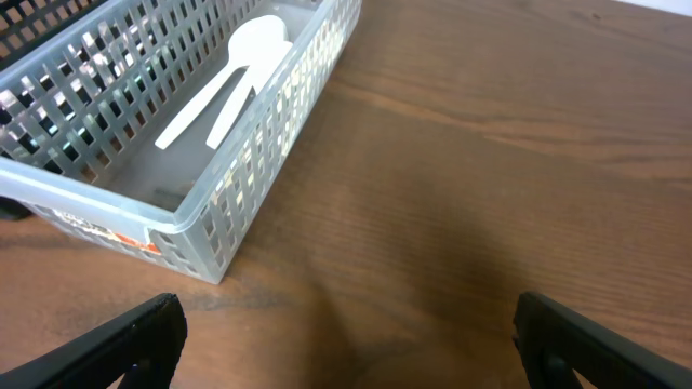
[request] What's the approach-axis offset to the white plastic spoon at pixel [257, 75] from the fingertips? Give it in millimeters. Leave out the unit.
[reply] 244
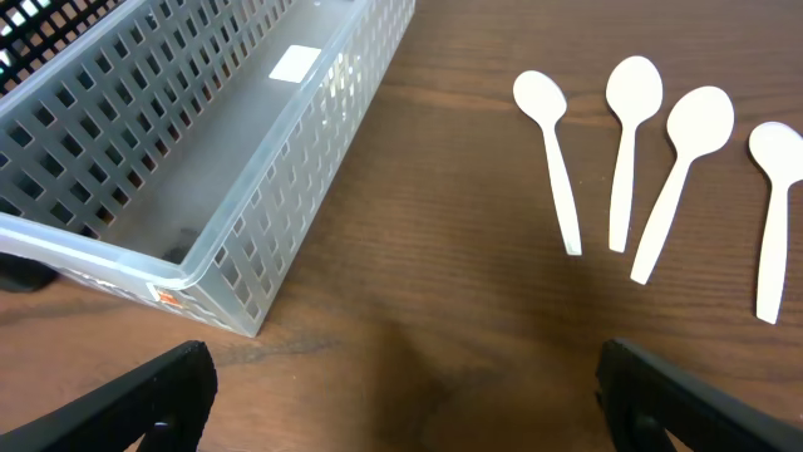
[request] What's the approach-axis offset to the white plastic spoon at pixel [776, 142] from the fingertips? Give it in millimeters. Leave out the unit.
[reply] 200
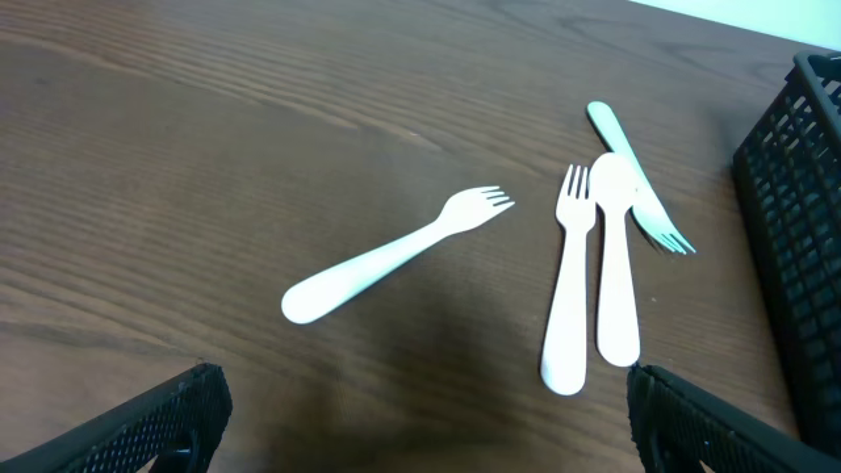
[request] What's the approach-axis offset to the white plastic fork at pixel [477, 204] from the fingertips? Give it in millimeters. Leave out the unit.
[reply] 180
